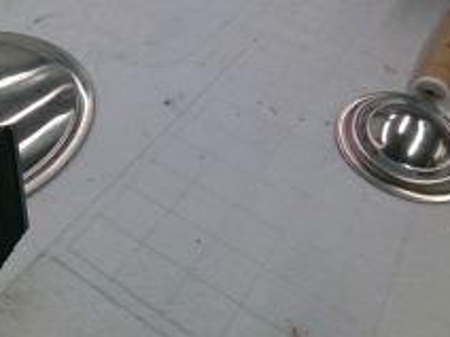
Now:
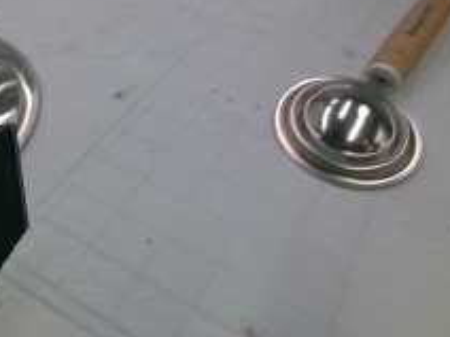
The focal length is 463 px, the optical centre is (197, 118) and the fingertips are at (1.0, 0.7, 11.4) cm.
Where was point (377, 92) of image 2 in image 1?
[432, 106]
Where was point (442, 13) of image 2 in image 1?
out of view
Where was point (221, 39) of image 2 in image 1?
[265, 52]
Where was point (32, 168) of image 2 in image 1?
[88, 167]
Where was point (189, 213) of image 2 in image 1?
[237, 216]
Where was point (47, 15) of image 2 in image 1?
[100, 25]
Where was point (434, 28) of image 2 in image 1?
out of view
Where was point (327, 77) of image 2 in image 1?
[379, 92]
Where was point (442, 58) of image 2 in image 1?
out of view
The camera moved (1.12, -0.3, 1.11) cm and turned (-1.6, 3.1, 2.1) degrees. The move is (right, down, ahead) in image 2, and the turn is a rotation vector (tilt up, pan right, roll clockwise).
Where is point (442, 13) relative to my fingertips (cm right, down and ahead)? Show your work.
Match in image 1: out of view, so can't triangulate
Estimated depth ≈ 29.3 cm
Right of the camera = (x - centre x) · depth / focal length = (442 - 197) · 29.3 / 463 = 15.5 cm
Down from the camera = (y - centre y) · depth / focal length = (13 - 118) · 29.3 / 463 = -6.6 cm
From the fingertips = (right, down, depth) - fingertips = (15.5, -6.6, 29.3) - (1.0, 0.7, 11.4) = (14.5, -7.3, 17.9) cm
Between the fingers? no
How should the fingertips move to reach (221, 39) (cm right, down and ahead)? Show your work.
Match in image 1: (265, 52)
Lens distortion: small
Corrected for the turn = (265, 52) rotated by (1.6, -3.1, -2.1) degrees = (237, 37)
Shift in x = 237 - 221 = 16 px
Pixels from centre = 237 - 197 = 40 px
Depth = (focal length · move right - pixels from centre · move ahead) / shift = (463 · 1.12 - 40 · 1.11) / 16 = (518.56 - 44.4) / 16 = 474.16 / 16 = 29.6 cm
Right of the camera = (x - centre x) · depth / focal length = (221 - 197) · 29.6 / 463 = 1.5 cm
Down from the camera = (y - centre y) · depth / focal length = (39 - 118) · 29.6 / 463 = -5.1 cm
From the fingertips = (right, down, depth) - fingertips = (1.5, -5.1, 29.6) - (1.0, 0.7, 11.4) = (0.5, -5.8, 18.2) cm
Between the fingers? no
